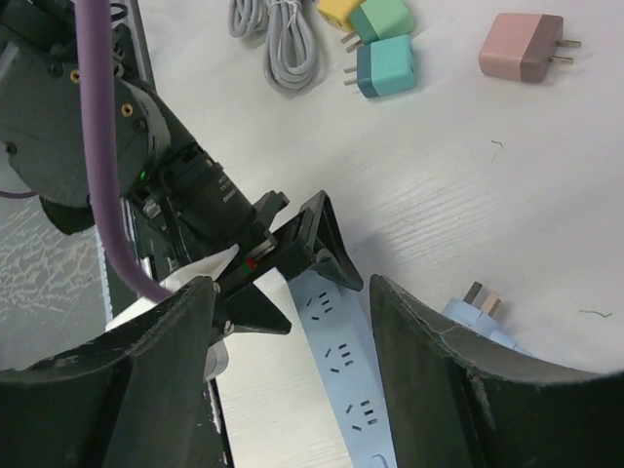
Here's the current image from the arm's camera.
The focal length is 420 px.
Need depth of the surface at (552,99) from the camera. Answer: Roughly 12.4 in.
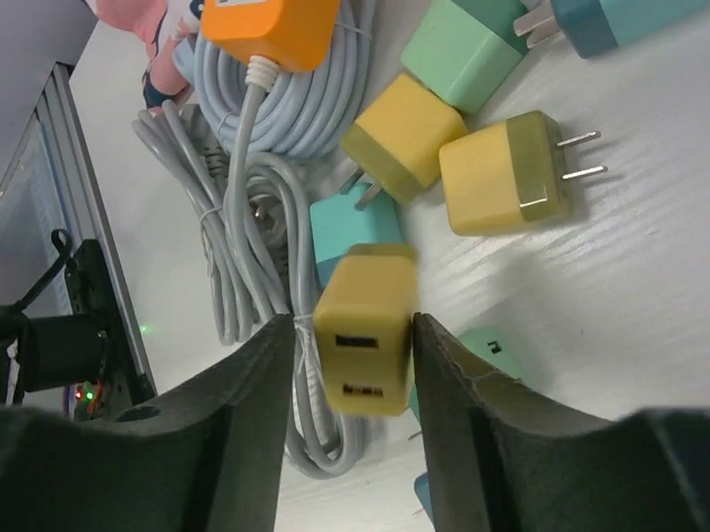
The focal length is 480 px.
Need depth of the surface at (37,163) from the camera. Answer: Roughly 21.8 in.
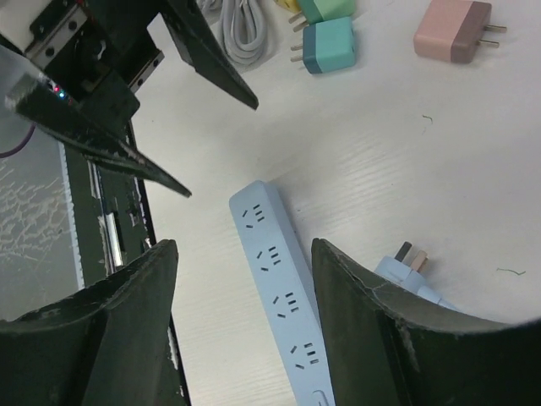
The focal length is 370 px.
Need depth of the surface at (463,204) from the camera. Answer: Roughly 11.7 in.
